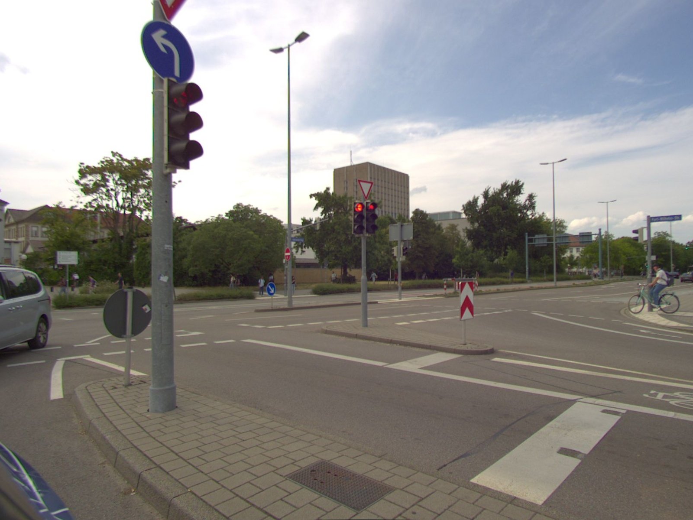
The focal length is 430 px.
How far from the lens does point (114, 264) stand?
57.1 meters

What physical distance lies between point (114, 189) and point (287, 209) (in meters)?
45.3

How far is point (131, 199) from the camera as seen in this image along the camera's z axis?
56.8 metres

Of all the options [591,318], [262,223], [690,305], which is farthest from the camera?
[262,223]

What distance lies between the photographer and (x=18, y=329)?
843 cm

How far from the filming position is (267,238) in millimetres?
38865

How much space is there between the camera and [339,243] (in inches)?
1986

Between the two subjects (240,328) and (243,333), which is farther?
(240,328)

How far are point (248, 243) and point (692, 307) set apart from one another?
30876mm

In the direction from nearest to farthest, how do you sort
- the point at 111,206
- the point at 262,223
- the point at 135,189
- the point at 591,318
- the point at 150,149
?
the point at 150,149 < the point at 591,318 < the point at 262,223 < the point at 135,189 < the point at 111,206

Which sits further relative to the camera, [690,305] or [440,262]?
[440,262]

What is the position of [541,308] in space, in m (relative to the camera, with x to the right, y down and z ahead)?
(7.97, 1.92, 17.29)

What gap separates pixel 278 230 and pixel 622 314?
29.8m

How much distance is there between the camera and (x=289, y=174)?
20.6 m

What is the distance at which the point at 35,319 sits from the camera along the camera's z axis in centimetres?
909

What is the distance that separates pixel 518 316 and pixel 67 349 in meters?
12.7

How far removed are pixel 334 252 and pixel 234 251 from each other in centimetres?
1465

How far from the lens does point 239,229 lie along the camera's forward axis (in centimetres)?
3868

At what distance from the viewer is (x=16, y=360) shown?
791 centimetres

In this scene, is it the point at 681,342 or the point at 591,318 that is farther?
the point at 591,318

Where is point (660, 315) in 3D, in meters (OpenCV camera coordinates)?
(10.83, 1.87, 14.40)

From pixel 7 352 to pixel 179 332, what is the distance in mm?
3524

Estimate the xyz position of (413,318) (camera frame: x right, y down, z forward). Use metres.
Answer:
(2.28, 1.90, 14.43)
